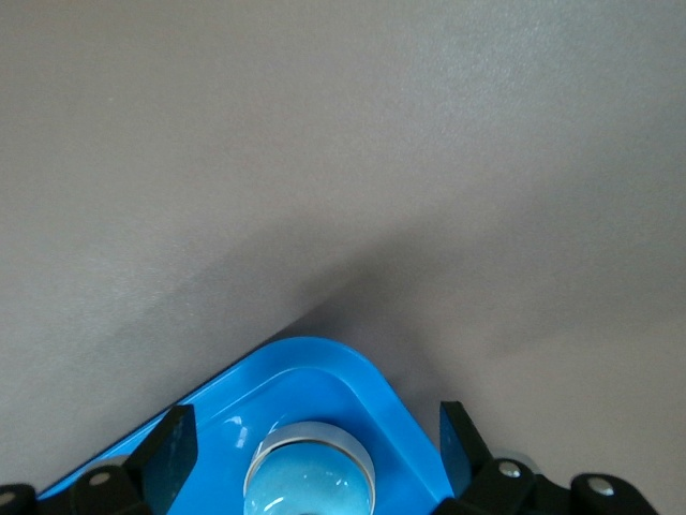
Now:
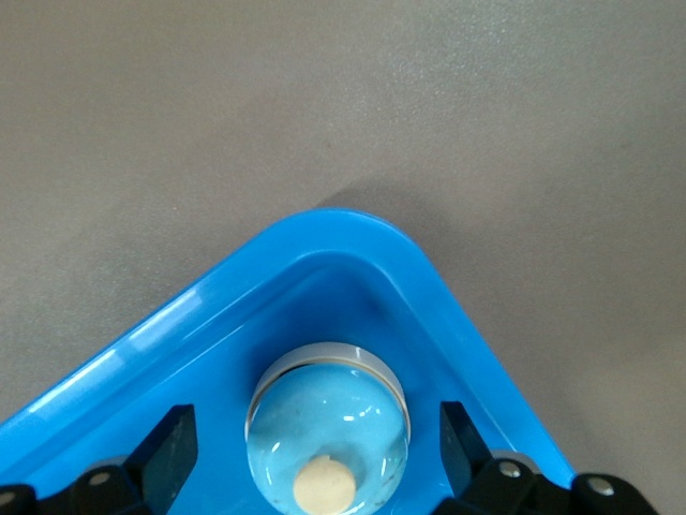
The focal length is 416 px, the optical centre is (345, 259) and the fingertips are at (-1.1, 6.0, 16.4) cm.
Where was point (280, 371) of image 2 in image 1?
[275, 445]
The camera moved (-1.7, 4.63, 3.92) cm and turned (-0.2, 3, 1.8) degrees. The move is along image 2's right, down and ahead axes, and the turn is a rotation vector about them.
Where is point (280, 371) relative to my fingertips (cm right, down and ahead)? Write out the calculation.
Same point in image 1: (275, 445)
Lens distortion: small
Corrected for the turn = (275, 445) rotated by (0.2, -3, -1.8) degrees = (258, 448)
Disparity in y = 448 - 371 = 77 px
Pixels from centre = 448 - 259 = 189 px
Depth = (focal length * move down - pixels from centre * move ahead) / disparity = (416 * 4.63 - 189 * 3.92) / 77 = (1926.08 - 740.88) / 77 = 1185.2 / 77 = 15.4 cm
Right of the camera = (x - centre x) * depth / focal length = (280 - 345) * 15.4 / 416 = -2.4 cm
Down from the camera = (y - centre y) * depth / focal length = (371 - 259) * 15.4 / 416 = 4.1 cm
Offset = (right, down, depth) - fingertips = (-2.4, 4.1, 15.4) - (-1.1, 6.0, 16.4) = (-1.3, -1.9, -1.0) cm
Between the fingers? no
